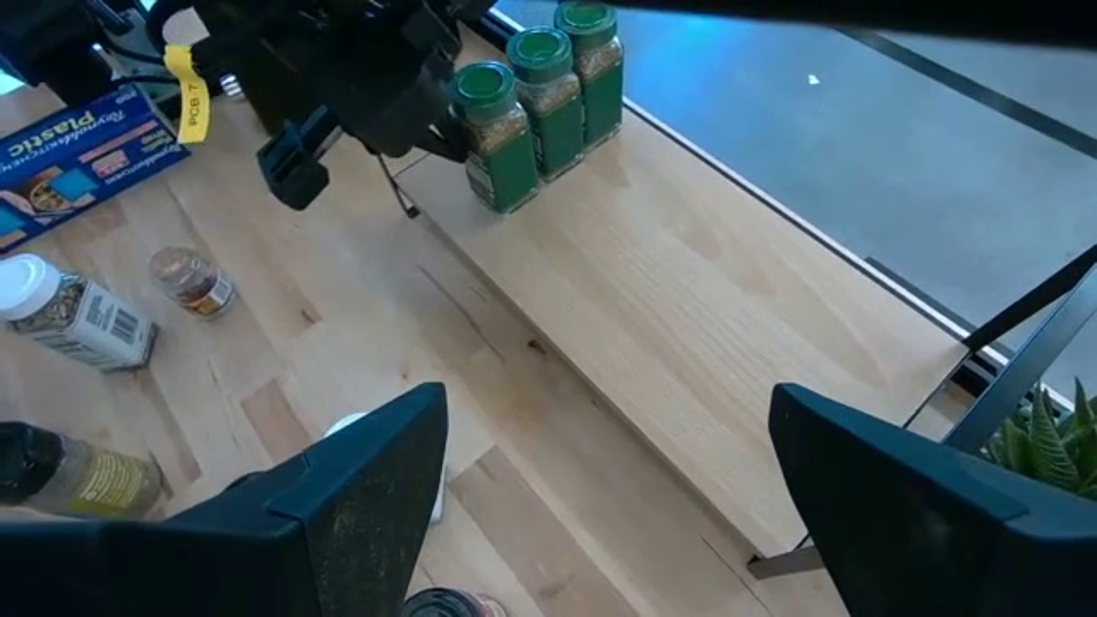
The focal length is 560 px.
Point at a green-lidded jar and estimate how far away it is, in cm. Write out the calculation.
Location: (501, 165)
Endpoints: (484, 61), (509, 212)
Size in pixels = sqrt((509 - 484)**2 + (212 - 61)**2) = 153 px
Actual size ~ 11.3 cm
Distance = focal length * actual size / size in pixels = 560 * 11.3 / 153 = 41.4 cm
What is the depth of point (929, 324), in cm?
37.1
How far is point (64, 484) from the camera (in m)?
0.329
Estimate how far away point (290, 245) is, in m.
0.502
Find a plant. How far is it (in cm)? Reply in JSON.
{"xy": [1046, 448], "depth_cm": 28.9}
